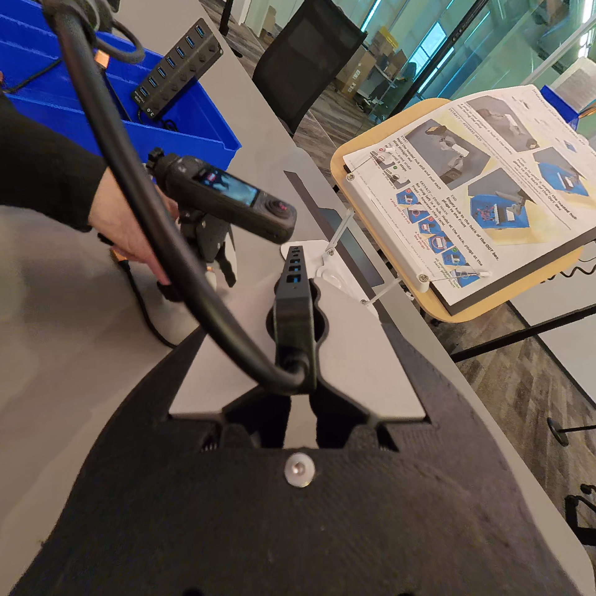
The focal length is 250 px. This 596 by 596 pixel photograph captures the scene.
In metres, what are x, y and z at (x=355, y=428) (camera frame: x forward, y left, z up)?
(0.061, -0.014, -0.032)

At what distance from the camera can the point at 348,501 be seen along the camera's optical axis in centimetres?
4.5

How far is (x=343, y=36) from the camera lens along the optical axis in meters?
1.01

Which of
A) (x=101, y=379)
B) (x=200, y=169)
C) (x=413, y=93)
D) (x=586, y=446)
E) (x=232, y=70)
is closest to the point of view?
(x=200, y=169)

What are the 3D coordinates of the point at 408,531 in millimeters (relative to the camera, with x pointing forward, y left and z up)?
(42, -18, -39)

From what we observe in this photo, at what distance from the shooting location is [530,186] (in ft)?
1.19

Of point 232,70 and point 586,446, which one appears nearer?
point 232,70

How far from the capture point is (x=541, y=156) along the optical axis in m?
0.39

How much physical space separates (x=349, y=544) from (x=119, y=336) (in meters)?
0.30

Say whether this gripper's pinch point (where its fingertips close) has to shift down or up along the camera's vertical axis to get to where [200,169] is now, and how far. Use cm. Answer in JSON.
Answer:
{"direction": "up", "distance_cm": 9.8}

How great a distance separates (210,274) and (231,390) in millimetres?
223

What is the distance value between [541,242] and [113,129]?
472mm

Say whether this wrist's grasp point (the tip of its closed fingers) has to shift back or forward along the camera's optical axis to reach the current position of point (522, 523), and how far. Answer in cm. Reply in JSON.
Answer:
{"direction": "back", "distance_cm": 9.7}

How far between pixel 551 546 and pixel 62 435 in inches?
31.10

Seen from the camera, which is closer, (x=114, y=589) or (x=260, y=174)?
(x=114, y=589)

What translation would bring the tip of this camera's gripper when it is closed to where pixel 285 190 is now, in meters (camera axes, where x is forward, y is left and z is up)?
(0.480, 0.031, 0.259)

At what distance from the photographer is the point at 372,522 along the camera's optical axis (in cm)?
4.3

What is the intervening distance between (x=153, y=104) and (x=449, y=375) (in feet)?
2.64

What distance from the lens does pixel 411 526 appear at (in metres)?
0.04

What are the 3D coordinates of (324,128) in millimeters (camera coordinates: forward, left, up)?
(3401, -357, 2299)

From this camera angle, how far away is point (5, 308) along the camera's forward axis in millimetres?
231

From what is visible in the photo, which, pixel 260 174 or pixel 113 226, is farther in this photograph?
pixel 260 174

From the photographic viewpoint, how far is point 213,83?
729 millimetres

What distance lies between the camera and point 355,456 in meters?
0.05

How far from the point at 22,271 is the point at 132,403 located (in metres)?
0.30

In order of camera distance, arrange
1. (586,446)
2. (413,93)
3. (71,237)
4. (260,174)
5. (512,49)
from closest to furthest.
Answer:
(71,237) < (260,174) < (413,93) < (586,446) < (512,49)

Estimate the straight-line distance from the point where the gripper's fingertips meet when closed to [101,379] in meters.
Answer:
0.23
